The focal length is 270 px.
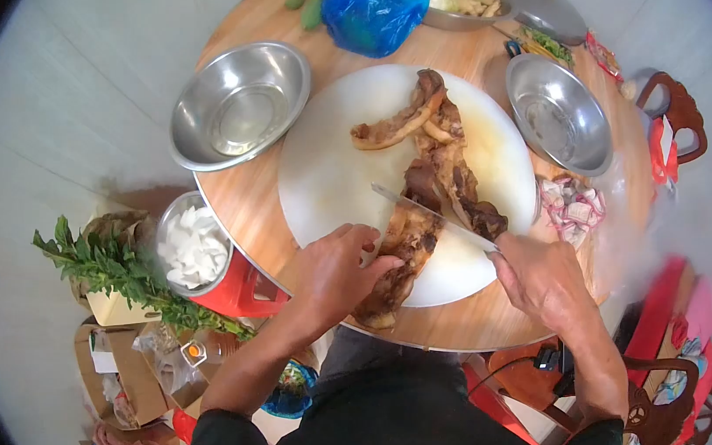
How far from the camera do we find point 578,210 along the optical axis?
14.18 inches

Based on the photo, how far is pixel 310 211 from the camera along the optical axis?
395mm

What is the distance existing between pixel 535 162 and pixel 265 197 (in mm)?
495

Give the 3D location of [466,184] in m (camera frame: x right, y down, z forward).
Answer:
(0.161, -0.056, 0.368)

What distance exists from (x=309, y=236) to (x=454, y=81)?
39.5 centimetres

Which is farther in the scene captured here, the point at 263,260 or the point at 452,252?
the point at 263,260

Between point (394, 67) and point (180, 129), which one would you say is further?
point (394, 67)

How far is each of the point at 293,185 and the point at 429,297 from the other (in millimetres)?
262

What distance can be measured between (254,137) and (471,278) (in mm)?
445

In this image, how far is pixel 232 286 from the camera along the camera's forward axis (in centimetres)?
64.5

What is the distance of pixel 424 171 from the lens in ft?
1.16

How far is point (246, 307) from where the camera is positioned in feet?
2.25

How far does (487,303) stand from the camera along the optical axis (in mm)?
381

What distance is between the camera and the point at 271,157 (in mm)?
445

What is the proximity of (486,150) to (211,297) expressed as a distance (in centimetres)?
72.5

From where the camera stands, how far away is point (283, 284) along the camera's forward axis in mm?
399

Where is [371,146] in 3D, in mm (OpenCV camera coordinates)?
(22, -112, 387)

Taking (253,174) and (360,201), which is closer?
(360,201)

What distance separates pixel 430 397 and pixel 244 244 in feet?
1.49

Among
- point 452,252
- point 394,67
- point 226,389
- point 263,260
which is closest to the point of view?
point 226,389

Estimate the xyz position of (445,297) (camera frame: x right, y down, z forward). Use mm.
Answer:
(126, 106, 354)

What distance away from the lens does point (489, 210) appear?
0.34 meters

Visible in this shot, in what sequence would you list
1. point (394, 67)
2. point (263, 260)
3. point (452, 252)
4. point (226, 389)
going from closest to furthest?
point (226, 389)
point (452, 252)
point (263, 260)
point (394, 67)
